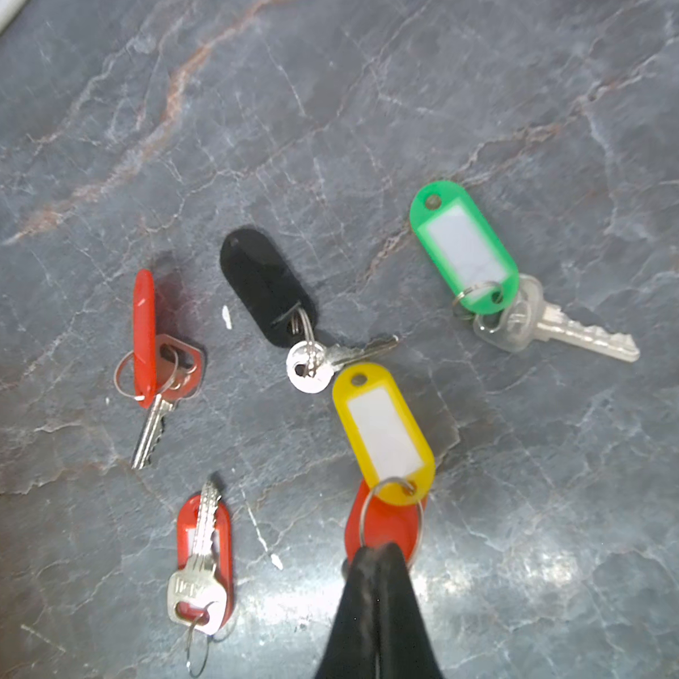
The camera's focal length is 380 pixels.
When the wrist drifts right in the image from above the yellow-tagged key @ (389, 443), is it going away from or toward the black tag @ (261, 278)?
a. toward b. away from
b
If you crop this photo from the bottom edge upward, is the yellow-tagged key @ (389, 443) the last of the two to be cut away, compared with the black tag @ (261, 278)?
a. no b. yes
a
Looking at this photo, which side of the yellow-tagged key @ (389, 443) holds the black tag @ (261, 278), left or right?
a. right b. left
b
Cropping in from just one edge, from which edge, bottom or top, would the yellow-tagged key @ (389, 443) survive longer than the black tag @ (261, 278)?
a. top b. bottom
a
